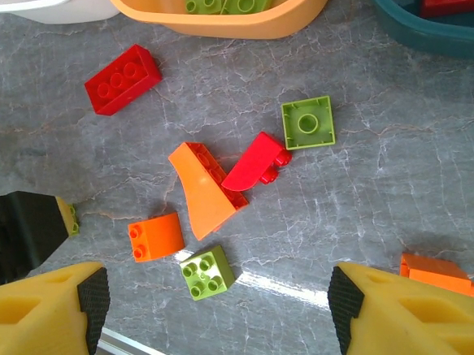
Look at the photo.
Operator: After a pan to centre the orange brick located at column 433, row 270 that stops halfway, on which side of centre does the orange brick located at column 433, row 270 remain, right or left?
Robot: right
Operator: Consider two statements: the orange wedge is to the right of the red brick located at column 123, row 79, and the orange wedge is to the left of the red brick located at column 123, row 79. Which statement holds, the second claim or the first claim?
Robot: the first claim
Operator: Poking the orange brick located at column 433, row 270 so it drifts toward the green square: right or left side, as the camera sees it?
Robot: right
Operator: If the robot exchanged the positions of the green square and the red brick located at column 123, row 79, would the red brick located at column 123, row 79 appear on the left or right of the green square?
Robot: right
